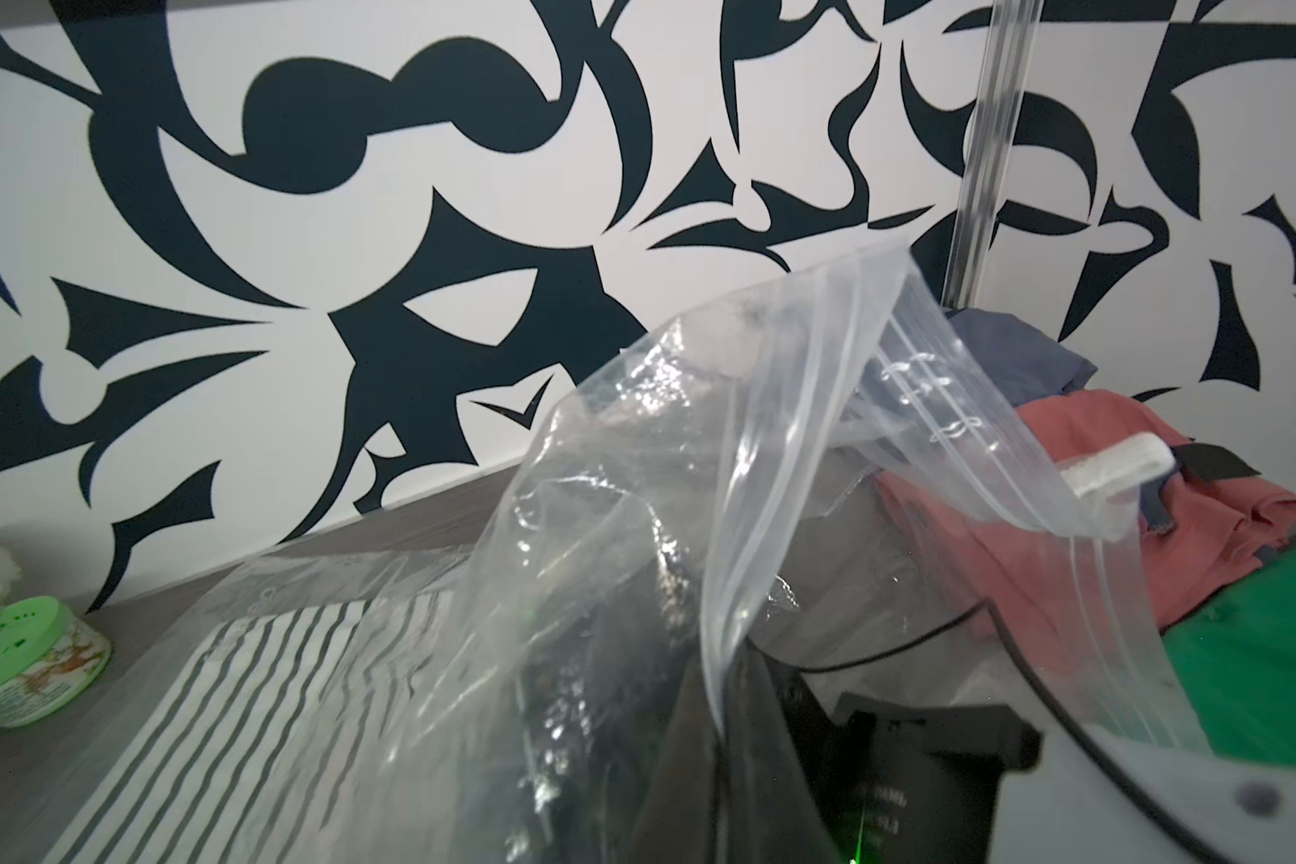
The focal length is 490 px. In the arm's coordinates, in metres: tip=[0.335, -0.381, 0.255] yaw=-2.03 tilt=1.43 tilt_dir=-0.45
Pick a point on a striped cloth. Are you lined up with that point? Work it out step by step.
Striped cloth: at (231, 740)
Going straight down, the gripper lands at: (714, 688)
Offset right in the image ~ -0.335 m
Offset up in the image ~ 0.100 m, ignoring height (the point only appears below the landing spot because of the viewpoint)
Image right, in the arm's axes = (cos(yaw), sin(yaw)) = (cos(-2.03), sin(-2.03)) = (-0.443, -0.896)
Image up, in the arm's axes = (-sin(yaw), cos(yaw)) = (0.896, -0.443)
Move = offset right * image right + offset up * image up = -0.335 * (-0.443, -0.896) + 0.100 * (0.896, -0.443) = (0.238, 0.256) m
New position = tip + move = (0.335, -0.381) + (0.238, 0.256) = (0.573, -0.125) m
Length of the move = sqrt(0.238**2 + 0.256**2) = 0.350 m
Lined up (within 0.02 m)? 0.350 >= 0.02, so no
